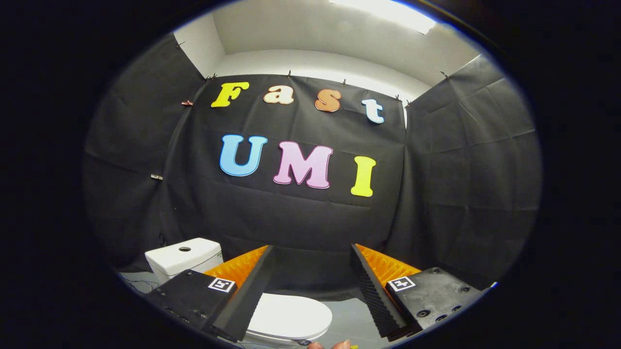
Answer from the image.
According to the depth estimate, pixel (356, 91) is 46.9 inches from the camera.
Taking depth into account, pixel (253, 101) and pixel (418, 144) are 53.2 inches apart.
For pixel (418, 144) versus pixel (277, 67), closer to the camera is pixel (418, 144).
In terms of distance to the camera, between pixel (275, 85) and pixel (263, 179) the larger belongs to pixel (275, 85).
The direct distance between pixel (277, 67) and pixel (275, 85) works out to 15.1 inches.
